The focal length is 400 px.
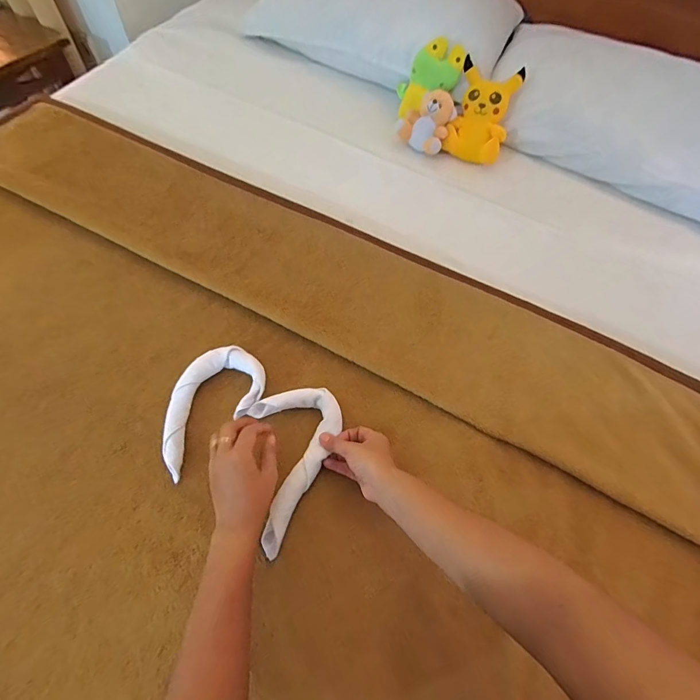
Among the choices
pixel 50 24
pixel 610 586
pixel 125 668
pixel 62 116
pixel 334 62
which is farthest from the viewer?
pixel 50 24

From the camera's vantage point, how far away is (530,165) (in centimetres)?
88.5

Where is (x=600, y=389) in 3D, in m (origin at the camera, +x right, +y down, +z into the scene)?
(0.396, 0.063, 0.626)

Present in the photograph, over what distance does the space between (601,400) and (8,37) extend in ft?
6.042

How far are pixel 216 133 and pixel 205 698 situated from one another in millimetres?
1070

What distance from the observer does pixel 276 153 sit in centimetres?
94.7

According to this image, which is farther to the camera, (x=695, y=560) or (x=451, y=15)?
(x=451, y=15)

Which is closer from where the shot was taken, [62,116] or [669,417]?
[669,417]

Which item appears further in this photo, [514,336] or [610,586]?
[514,336]

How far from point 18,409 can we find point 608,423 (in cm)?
86.3

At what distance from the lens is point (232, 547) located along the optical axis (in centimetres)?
43.9

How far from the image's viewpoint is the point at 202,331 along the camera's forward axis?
0.650 metres

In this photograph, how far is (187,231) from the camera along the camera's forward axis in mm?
731

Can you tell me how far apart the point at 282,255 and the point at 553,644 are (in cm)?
64.8

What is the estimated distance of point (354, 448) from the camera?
51.3 centimetres

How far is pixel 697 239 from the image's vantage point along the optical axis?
0.780m

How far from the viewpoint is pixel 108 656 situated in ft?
1.421

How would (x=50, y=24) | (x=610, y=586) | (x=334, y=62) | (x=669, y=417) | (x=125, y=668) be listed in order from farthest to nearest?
(x=50, y=24) → (x=334, y=62) → (x=669, y=417) → (x=610, y=586) → (x=125, y=668)

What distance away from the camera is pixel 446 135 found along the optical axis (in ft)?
2.914

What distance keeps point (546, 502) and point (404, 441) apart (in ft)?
0.691

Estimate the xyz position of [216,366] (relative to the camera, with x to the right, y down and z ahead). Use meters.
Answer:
(-0.202, 0.025, 0.597)

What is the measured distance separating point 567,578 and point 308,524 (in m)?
0.309

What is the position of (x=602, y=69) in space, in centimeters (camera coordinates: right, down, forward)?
(52.9, -58.7, 82.8)
